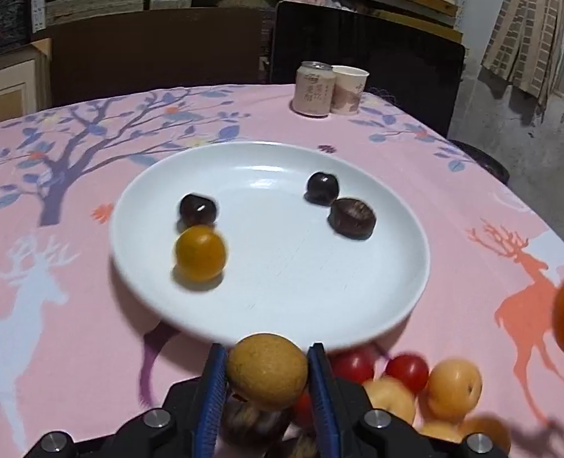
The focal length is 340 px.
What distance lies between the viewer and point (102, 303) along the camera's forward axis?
22.0 cm

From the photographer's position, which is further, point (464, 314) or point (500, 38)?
point (500, 38)

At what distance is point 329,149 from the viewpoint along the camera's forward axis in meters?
0.470

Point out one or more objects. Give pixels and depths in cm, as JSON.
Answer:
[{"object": "tabletop", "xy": [59, 349], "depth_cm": 18.2}, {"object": "tan round fruit", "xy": [268, 378], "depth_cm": 10.2}, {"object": "yellow fruit", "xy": [201, 253], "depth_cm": 22.4}, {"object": "white plate", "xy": [298, 288], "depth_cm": 25.1}]

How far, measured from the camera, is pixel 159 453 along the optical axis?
0.202 feet

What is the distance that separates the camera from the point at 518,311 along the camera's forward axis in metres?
0.270

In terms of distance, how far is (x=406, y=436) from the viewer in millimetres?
66

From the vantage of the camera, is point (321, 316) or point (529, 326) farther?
point (529, 326)

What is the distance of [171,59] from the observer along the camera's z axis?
116.2 centimetres

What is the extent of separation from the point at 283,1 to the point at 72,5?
807 millimetres

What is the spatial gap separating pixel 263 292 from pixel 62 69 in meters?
1.290

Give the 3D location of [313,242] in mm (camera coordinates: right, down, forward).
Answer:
(27, 12, 295)

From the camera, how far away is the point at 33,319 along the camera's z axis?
0.636ft

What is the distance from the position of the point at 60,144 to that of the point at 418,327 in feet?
1.596

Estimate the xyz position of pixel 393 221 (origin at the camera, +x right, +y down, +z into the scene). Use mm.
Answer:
(105, -8, 311)

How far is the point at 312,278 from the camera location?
262 millimetres

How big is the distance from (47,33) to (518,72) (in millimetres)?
1913

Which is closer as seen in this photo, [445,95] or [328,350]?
[328,350]
